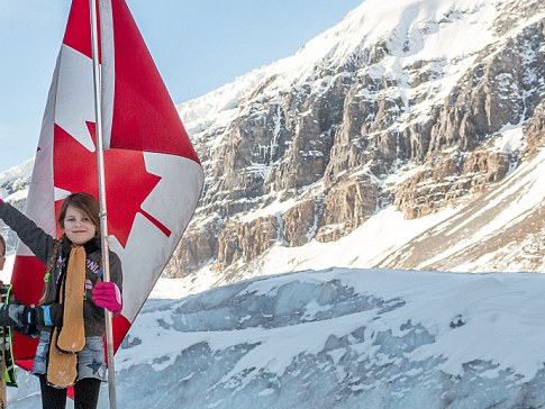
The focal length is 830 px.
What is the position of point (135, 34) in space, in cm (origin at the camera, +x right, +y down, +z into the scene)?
(-102, -127, 621)

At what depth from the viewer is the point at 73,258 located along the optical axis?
5.06 metres

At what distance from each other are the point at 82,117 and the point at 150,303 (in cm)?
2042

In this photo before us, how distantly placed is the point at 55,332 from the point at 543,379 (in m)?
10.6

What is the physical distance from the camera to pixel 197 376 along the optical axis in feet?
64.4

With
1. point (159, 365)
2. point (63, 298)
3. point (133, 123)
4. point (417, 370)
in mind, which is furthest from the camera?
point (159, 365)

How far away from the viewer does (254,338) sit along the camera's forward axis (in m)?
20.0

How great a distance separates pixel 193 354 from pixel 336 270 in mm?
4371

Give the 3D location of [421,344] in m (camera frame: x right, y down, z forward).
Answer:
(2.94, 2.75, 16.21)

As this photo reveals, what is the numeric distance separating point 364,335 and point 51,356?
1296 cm

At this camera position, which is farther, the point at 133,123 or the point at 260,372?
the point at 260,372

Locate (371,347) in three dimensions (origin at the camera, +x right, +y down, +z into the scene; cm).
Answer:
(202, 293, 1685)

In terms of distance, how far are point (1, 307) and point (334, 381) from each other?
1235cm

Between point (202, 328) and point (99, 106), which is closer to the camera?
point (99, 106)

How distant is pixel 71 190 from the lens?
6.27 m

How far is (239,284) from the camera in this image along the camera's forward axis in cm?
2439

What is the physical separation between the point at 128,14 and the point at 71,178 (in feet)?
4.28

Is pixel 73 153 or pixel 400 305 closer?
pixel 73 153

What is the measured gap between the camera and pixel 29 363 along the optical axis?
592cm

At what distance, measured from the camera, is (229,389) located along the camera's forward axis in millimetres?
18249

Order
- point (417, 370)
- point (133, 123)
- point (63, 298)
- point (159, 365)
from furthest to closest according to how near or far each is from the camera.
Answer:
point (159, 365) → point (417, 370) → point (133, 123) → point (63, 298)

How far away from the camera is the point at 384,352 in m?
16.5

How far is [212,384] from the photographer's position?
18.9 m
